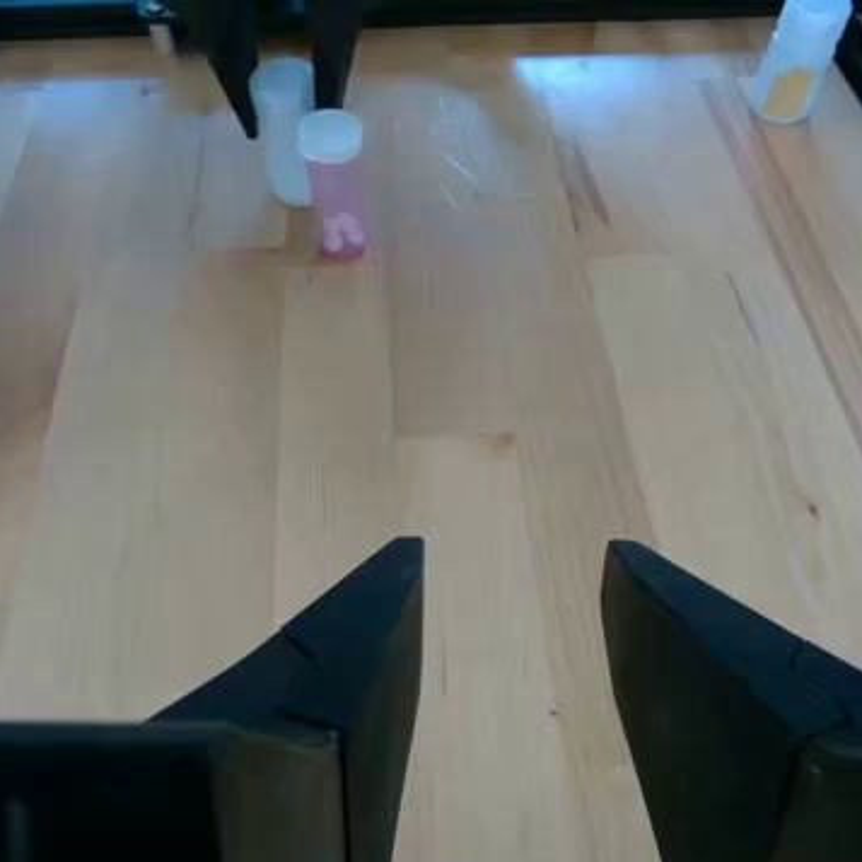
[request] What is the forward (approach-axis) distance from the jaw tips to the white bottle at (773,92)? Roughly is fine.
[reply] Estimated 37 cm.
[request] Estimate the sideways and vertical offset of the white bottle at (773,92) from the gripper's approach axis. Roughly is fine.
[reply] It's 17 cm right and 9 cm up.
